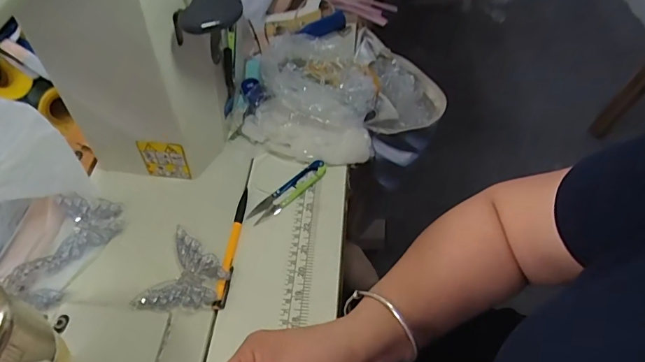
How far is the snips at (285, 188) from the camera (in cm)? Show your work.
Endpoints: (246, 219), (322, 161)
Actual size ≈ 10.7 cm
Size in pixels = √((322 - 246)² + (219 - 161)²) = 96 px
Focal length ≈ 440 px
Distance from the camera = focal length × actual size / size in pixels = 440 × 10.7 / 96 = 49.0 cm
